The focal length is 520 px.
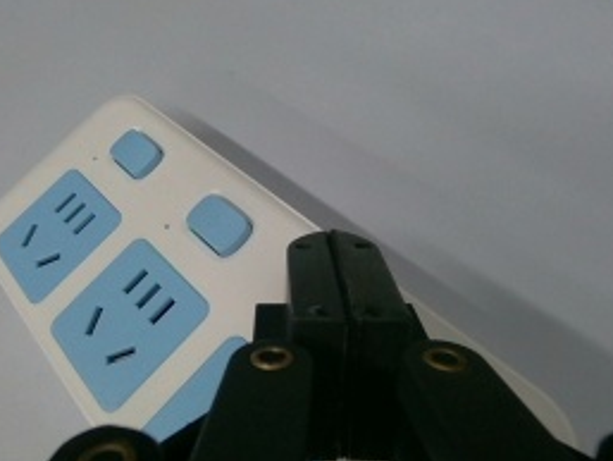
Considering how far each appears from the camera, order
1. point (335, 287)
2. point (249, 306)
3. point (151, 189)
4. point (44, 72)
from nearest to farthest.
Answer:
point (335, 287) < point (249, 306) < point (151, 189) < point (44, 72)

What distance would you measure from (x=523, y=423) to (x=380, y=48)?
152 millimetres

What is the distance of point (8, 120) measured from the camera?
23.3cm

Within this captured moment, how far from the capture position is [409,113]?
0.559ft

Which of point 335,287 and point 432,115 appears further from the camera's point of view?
point 432,115

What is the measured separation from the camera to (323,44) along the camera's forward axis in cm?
19.7

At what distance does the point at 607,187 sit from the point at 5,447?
0.188 meters

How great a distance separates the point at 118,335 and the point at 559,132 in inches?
5.23

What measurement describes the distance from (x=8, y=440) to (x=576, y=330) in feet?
0.534

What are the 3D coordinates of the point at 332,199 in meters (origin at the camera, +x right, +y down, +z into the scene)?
(0.008, -0.010, 0.164)

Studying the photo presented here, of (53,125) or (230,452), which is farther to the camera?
(53,125)

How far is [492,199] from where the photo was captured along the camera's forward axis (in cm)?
14.8

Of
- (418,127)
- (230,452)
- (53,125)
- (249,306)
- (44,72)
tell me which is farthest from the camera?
(44,72)

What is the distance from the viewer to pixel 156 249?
134mm

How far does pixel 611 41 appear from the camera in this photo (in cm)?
16.2

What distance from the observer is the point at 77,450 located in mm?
59

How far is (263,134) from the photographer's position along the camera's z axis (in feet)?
0.604

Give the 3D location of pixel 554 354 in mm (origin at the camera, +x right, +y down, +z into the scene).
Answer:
(58, 29, 125)

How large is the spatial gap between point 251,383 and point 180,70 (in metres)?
0.176

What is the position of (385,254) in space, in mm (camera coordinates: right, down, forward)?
(22, 7, 150)

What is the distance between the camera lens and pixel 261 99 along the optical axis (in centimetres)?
19.3

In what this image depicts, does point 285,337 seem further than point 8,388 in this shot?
No
